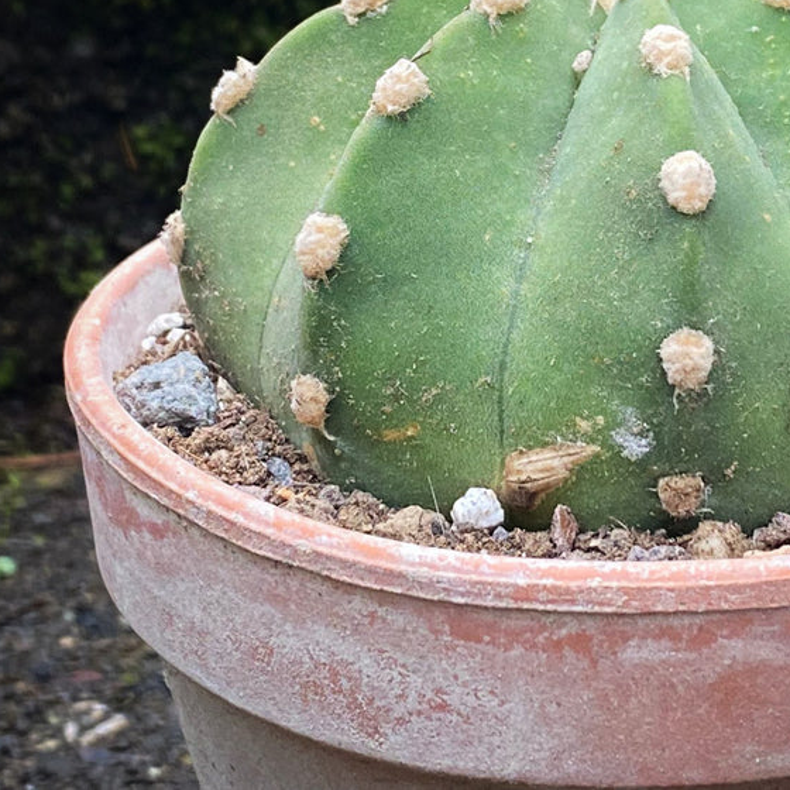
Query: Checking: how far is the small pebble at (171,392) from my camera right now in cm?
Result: Approx. 23 cm
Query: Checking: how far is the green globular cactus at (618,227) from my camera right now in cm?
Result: Approx. 21 cm
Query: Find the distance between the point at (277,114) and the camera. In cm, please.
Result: Approx. 23 cm
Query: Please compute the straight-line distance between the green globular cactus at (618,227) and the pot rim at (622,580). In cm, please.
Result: Approx. 3 cm
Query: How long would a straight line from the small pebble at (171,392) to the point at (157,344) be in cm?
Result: Approx. 2 cm
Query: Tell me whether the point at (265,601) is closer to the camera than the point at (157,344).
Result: Yes
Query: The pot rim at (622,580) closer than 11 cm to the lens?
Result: No
